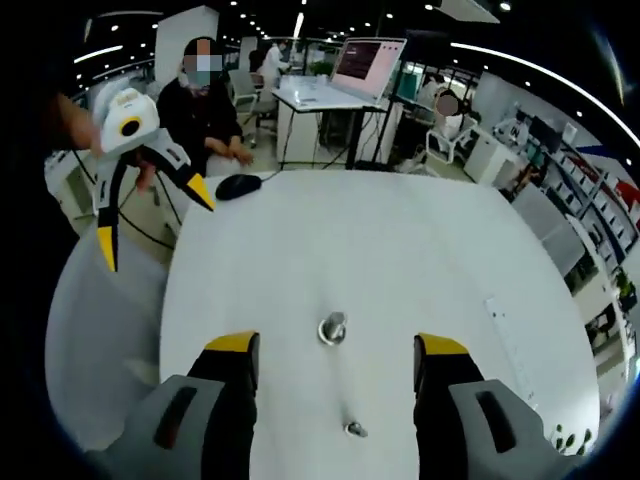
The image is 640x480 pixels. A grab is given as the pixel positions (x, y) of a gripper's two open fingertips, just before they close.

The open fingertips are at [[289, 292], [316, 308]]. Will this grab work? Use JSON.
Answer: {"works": false, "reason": "misses"}

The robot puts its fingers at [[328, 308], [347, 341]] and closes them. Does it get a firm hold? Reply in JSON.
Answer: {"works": true}

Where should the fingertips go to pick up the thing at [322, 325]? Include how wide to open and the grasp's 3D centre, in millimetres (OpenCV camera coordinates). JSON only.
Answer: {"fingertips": [[326, 346], [337, 306]], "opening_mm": 55, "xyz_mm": [6, 98, 243]}

